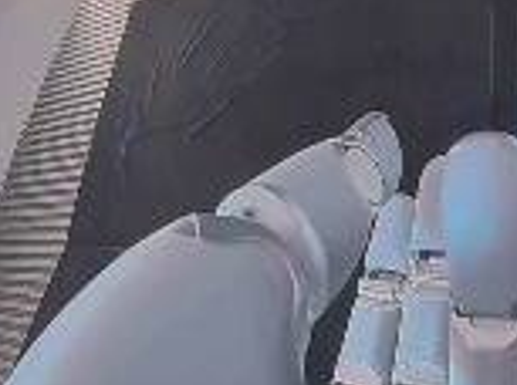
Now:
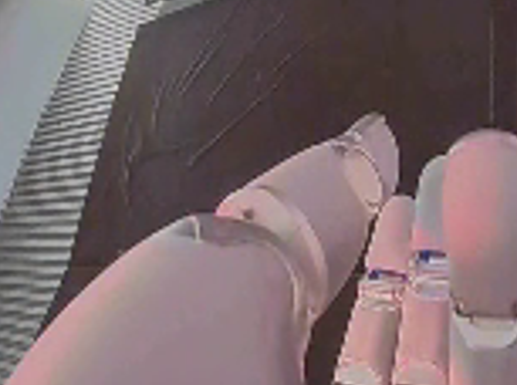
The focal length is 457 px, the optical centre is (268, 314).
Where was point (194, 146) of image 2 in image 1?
[190, 122]
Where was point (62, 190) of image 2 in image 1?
[59, 171]
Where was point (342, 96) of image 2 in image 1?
[341, 68]
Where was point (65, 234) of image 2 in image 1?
[62, 214]
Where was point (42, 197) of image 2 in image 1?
[39, 178]
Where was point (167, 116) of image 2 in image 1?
[163, 92]
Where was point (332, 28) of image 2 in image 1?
[329, 0]
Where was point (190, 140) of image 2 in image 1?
[187, 115]
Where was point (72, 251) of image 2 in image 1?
[69, 231]
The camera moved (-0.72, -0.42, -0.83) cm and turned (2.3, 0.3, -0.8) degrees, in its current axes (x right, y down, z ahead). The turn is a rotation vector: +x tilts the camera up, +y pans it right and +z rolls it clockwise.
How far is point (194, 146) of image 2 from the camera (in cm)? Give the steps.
In image 1: (190, 122)
Lens distortion: too large to triangulate
Depth ≈ 105.3 cm
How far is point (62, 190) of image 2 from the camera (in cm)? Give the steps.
In image 1: (59, 171)
Lens distortion: too large to triangulate
Depth ≈ 122.8 cm
